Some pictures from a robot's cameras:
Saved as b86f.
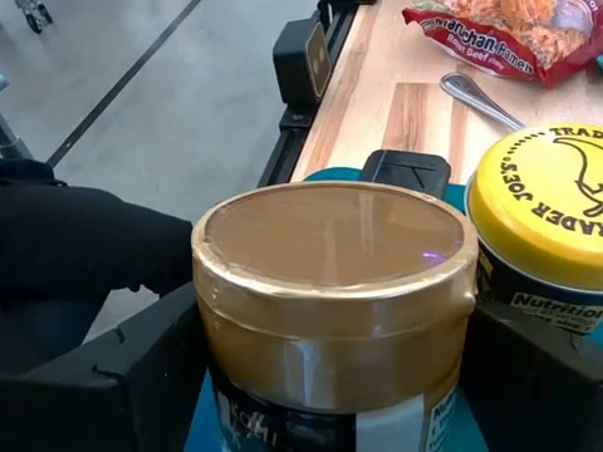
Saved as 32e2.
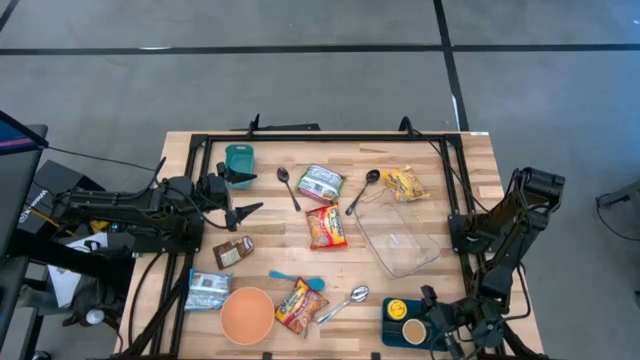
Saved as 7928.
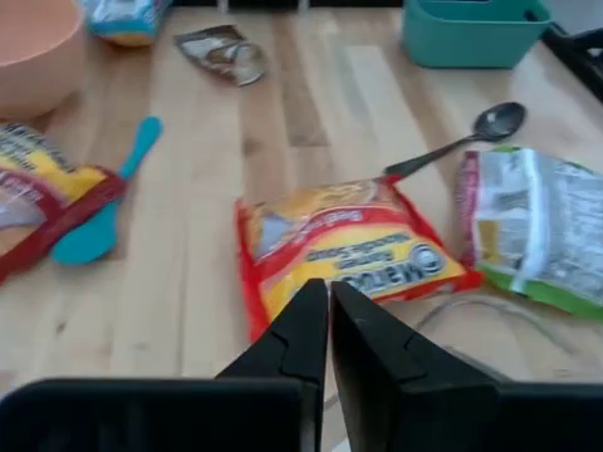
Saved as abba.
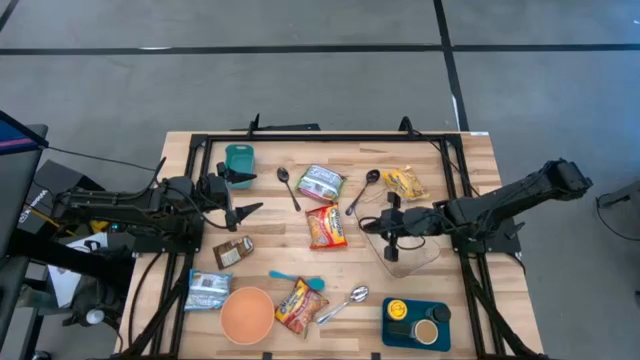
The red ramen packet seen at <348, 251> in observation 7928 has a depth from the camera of 256 mm.
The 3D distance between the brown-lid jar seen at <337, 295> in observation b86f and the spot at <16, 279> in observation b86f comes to 654 mm.
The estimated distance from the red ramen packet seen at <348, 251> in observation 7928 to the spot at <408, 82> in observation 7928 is 287 mm.
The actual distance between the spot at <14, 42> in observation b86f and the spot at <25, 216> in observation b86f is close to 2976 mm.
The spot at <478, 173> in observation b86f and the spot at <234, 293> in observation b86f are 75 mm apart.
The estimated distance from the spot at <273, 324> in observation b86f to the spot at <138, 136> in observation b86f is 1943 mm.
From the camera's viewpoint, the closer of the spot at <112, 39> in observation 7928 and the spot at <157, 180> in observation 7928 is the spot at <157, 180> in observation 7928.
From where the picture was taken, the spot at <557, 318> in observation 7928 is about 287 mm away.
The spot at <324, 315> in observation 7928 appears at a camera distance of 81 mm.
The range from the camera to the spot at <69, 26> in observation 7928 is 365 mm.
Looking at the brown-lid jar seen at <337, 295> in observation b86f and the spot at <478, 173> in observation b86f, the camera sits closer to the brown-lid jar seen at <337, 295> in observation b86f.
